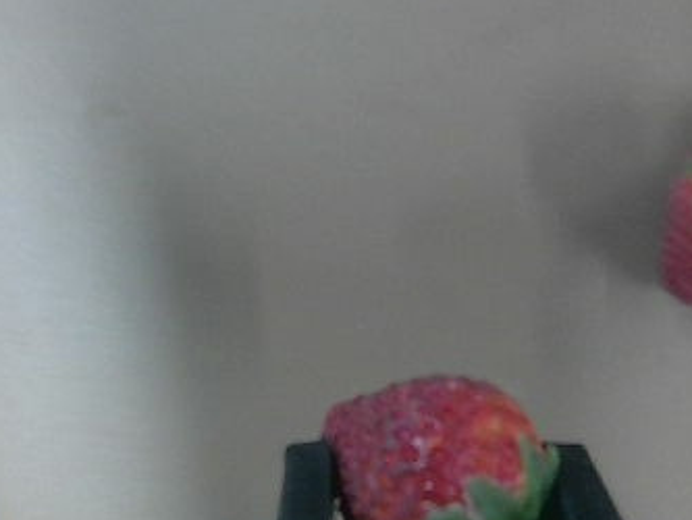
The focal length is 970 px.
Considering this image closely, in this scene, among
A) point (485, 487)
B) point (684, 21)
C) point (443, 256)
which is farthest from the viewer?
point (443, 256)

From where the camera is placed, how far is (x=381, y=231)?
0.212m

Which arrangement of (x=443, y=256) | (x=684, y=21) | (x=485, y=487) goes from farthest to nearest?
(x=443, y=256) > (x=684, y=21) > (x=485, y=487)

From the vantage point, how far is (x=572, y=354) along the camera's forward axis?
8.49 inches

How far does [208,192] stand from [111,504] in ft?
0.284

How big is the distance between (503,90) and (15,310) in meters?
0.122

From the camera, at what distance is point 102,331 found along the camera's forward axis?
0.749 ft

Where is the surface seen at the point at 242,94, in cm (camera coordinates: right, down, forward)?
(-2.2, -3.5, 20.6)

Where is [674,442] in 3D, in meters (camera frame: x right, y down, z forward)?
(0.075, 0.042, 0.220)

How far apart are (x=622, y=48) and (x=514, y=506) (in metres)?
0.101

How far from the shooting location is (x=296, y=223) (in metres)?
0.214

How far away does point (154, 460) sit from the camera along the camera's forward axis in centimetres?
23.9

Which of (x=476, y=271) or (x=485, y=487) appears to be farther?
(x=476, y=271)

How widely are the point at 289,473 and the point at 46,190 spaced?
0.104m

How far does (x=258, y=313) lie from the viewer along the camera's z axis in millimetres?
223

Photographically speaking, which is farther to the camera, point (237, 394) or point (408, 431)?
point (237, 394)

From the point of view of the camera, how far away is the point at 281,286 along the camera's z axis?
0.220m

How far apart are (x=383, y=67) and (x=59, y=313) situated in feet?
0.310

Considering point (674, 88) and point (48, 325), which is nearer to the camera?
point (674, 88)

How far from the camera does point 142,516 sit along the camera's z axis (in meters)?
0.245

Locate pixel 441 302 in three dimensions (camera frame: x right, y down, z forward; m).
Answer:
(0.021, 0.010, 0.216)

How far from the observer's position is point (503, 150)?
20.3 centimetres

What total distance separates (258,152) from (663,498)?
0.403 feet
